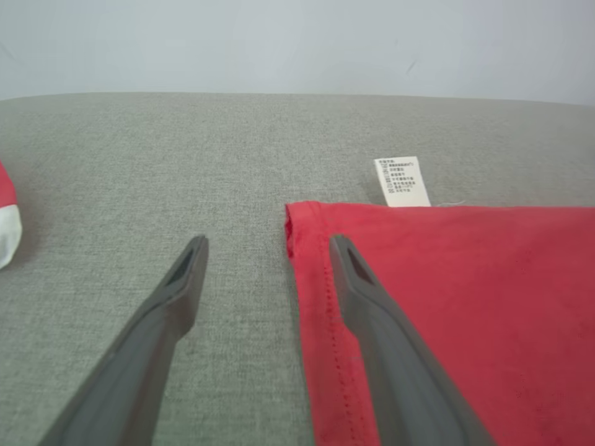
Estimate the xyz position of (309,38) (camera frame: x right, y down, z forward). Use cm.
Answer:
(1.6, -26.2, 43.7)

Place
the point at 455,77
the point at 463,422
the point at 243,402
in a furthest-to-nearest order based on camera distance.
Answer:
the point at 455,77 → the point at 243,402 → the point at 463,422

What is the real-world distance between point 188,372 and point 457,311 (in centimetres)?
11.8

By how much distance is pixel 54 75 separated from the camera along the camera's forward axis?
0.407m

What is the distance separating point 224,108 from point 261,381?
0.781 ft

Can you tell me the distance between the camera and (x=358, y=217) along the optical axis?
6.47 inches

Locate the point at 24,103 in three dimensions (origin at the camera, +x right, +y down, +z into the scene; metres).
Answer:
(-0.283, -0.127, 0.279)

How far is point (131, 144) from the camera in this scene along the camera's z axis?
0.213 m

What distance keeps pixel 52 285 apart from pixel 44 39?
449 mm

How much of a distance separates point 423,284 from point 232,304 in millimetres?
89

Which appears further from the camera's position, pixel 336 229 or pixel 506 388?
pixel 336 229

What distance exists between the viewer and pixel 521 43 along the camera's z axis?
0.481 metres

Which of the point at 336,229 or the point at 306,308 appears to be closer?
the point at 306,308

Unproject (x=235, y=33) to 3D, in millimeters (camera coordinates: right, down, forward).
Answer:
(-87, -265, 417)

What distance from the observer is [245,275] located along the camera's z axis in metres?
0.140

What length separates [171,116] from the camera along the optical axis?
0.834ft

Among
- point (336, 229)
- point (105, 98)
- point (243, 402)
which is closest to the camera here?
point (243, 402)

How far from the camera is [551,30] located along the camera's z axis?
0.473 m

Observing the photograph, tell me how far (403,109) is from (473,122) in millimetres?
63

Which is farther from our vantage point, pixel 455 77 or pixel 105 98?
pixel 455 77

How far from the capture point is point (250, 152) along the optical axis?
0.215 meters

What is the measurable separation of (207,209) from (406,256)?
10.9 centimetres

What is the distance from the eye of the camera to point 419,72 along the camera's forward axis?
0.492 metres
